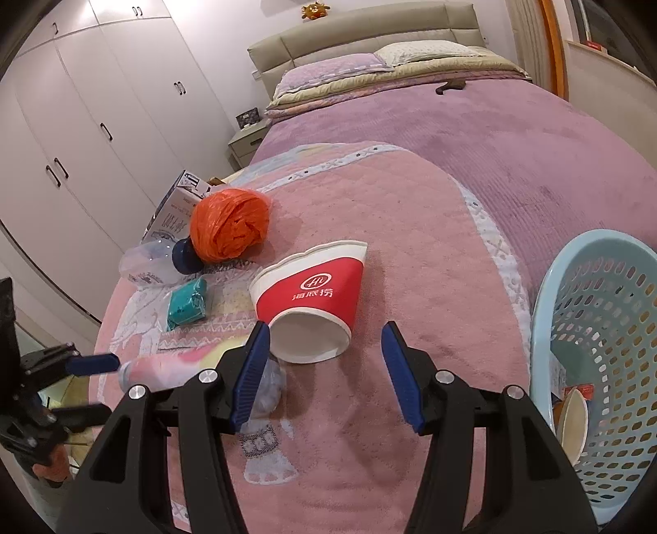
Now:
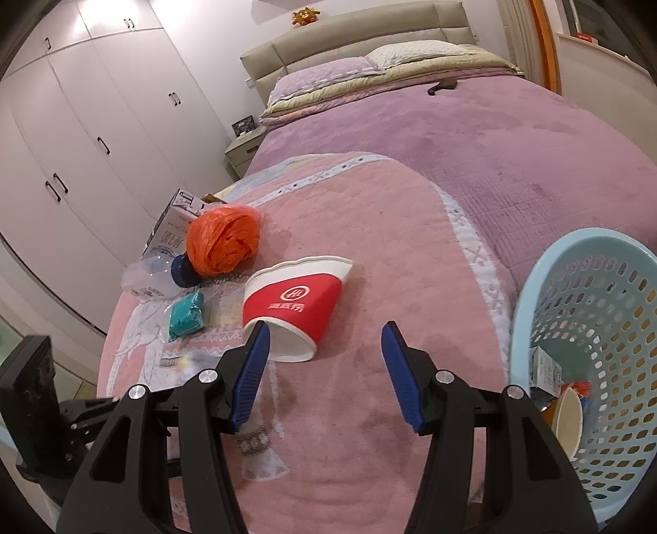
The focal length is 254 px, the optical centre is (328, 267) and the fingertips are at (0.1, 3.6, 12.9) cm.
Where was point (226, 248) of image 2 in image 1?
[234, 231]
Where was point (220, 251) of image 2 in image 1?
[228, 233]
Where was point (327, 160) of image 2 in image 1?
[340, 149]
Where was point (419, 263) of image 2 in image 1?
[441, 255]
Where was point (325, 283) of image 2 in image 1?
[348, 269]
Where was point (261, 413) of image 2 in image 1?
[268, 411]
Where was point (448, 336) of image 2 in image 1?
[474, 330]
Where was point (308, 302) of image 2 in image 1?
[329, 289]
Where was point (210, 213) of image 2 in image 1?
[218, 194]
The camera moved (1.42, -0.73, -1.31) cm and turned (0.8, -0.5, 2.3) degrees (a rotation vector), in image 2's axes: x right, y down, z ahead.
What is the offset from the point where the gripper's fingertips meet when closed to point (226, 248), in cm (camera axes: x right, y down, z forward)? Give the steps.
Match in image 1: (234, 231)
Lens distortion: too large to triangulate
Depth by eye ≈ 21.4 cm
Right of the camera ≈ -9.1 cm
Down from the camera ≈ -1.6 cm
Offset = (right, down, depth) - fingertips = (-9.1, -1.6, 21.4) - (0.1, 3.6, 12.9) = (-9.2, -5.2, 8.5) cm
Between the fingers? no
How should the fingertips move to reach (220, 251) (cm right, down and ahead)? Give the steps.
Match in image 1: (228, 233)
Lens distortion: too large to triangulate
Depth by eye ≈ 21.2 cm
Right of the camera ≈ -9.7 cm
Down from the camera ≈ -1.4 cm
Offset = (right, down, depth) - fingertips = (-9.7, -1.4, 21.2) - (0.1, 3.6, 12.9) = (-9.8, -5.0, 8.3) cm
Between the fingers? no
